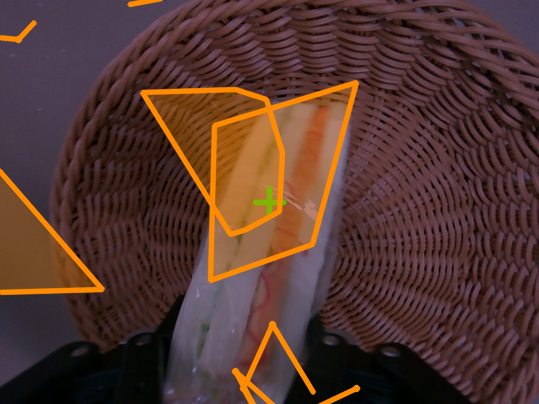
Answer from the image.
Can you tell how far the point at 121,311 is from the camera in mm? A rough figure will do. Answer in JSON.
{"answer_mm": 219}
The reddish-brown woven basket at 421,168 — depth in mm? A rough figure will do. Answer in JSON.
{"answer_mm": 197}
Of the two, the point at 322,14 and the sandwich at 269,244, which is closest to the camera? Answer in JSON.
{"answer": "sandwich at 269,244"}
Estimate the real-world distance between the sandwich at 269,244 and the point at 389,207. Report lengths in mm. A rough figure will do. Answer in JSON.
{"answer_mm": 110}
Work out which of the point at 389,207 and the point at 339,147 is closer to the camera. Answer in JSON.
{"answer": "point at 339,147"}
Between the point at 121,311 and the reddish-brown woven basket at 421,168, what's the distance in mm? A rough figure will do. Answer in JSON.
{"answer_mm": 214}
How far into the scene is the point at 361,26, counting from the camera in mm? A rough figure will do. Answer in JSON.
{"answer_mm": 154}
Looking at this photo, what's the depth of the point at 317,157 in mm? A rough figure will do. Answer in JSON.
{"answer_mm": 142}
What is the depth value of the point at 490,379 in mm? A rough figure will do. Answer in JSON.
{"answer_mm": 191}
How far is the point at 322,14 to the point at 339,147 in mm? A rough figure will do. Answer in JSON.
{"answer_mm": 64}
